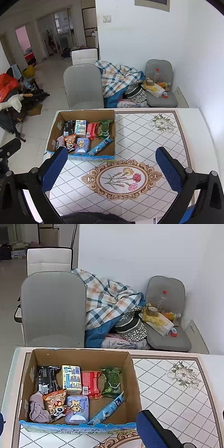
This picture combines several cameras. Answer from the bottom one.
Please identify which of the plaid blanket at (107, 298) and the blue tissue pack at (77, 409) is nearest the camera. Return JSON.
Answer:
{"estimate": "blue tissue pack"}
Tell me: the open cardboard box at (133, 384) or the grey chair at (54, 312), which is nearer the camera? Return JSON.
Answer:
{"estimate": "open cardboard box"}
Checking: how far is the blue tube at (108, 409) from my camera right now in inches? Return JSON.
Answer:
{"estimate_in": 18.7}
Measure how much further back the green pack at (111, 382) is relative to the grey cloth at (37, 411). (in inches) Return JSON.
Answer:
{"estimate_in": 4.7}
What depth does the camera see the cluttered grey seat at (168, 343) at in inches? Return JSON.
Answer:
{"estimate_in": 49.2}
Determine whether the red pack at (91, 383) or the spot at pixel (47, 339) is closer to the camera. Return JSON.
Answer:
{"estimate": "red pack at (91, 383)"}
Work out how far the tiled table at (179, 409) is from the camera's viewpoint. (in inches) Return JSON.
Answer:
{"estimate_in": 22.8}
